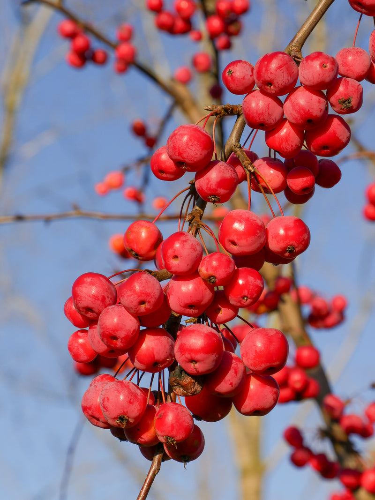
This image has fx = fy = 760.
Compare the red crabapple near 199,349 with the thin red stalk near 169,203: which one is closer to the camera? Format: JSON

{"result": "red crabapple"}

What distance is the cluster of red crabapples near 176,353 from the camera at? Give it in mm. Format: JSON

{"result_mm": 324}

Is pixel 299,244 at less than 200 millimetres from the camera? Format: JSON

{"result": false}

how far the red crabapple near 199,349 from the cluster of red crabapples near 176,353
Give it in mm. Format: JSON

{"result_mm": 14}

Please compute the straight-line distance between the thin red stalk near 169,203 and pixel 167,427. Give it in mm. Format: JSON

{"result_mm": 106}

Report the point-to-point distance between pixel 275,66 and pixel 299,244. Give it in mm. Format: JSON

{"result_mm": 79}

